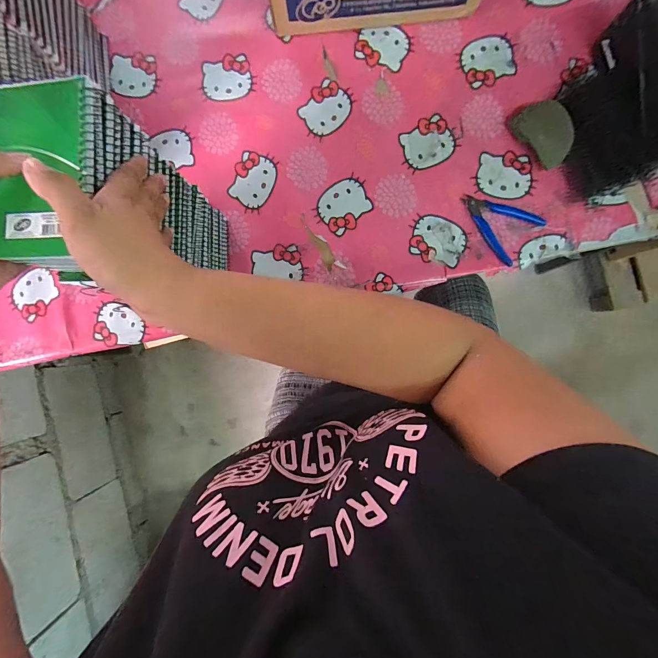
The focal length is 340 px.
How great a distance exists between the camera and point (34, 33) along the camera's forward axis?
1.373 ft

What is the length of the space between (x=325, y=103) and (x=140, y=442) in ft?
4.084

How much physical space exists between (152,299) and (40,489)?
99.1 centimetres

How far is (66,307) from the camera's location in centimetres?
53.2

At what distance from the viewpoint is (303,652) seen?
16.2 cm

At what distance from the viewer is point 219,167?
1.757 feet

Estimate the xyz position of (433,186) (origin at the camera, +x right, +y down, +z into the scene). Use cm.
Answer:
(15.8, -21.6, 51.8)

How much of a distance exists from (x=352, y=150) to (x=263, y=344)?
16.31 inches

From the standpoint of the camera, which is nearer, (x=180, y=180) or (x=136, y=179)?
(x=136, y=179)

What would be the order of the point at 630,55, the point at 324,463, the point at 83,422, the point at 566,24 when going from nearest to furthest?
the point at 324,463 < the point at 630,55 < the point at 566,24 < the point at 83,422

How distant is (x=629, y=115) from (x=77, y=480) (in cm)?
147.5

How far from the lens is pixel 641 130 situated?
455 mm

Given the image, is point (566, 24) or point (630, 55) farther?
point (566, 24)

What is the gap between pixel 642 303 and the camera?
110.7 centimetres

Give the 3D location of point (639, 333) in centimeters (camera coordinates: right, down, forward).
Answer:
(101.4, 1.5, 111.6)

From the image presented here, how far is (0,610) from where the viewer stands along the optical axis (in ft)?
0.785

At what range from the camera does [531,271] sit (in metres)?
1.189

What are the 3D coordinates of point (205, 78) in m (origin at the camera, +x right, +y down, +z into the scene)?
(-0.197, -0.399, 0.538)

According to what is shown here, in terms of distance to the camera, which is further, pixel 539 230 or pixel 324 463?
pixel 539 230

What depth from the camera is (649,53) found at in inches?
17.39

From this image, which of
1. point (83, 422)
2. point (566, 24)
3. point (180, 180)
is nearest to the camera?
point (180, 180)

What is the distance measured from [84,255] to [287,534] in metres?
0.225

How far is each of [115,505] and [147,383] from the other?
40.2 cm
